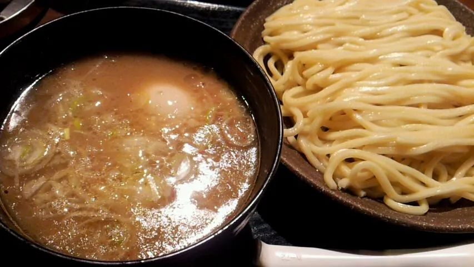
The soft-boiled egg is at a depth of thirty-nine centimetres.
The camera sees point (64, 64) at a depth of forty centimetres.
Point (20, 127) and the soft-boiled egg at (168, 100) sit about nine centimetres from each other.
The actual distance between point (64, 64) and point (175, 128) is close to nine centimetres.
